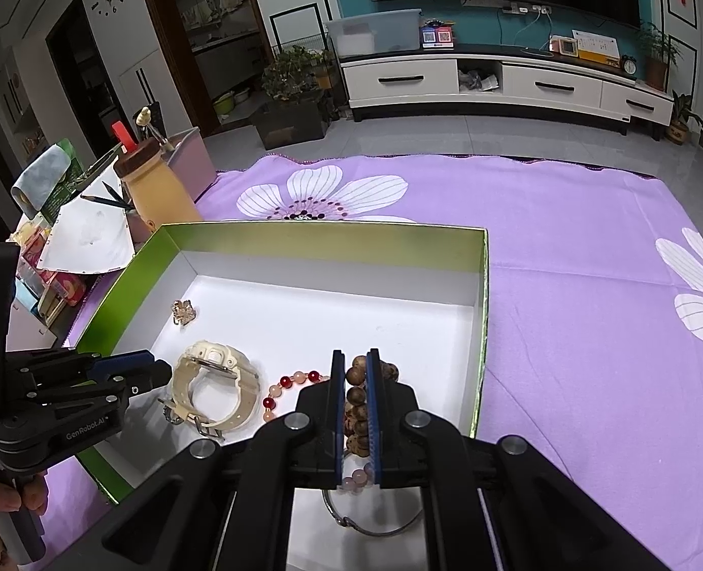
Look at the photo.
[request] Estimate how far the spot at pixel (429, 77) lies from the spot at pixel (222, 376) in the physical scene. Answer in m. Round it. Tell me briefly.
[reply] Around 1.6 m, point to point.
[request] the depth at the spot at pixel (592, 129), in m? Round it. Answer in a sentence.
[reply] It's roughly 1.2 m from the lens.
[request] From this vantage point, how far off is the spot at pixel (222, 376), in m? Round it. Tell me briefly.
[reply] 0.2 m, roughly.
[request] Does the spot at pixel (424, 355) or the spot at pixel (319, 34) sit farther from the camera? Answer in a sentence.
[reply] The spot at pixel (319, 34) is the farther one.
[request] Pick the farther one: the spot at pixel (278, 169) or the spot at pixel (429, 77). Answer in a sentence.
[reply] I think the spot at pixel (429, 77).
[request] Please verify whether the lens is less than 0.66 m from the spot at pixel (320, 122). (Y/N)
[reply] N
